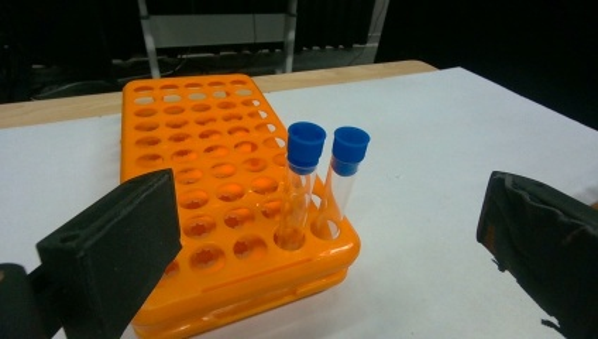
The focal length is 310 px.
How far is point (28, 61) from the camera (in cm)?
153.3
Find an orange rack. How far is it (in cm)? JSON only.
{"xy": [205, 130], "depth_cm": 24.3}
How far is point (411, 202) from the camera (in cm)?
27.6
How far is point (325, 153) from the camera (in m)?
0.321
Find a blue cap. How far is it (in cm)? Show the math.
Position in the image: (306, 133)
Edges: (306, 122), (306, 173)
Size in the image = 173 - 122 = 51 px
Real size ≈ 2.2 cm
Depth = focal length × real size / size in the image = 310 × 2.2 / 51 = 13.4 cm
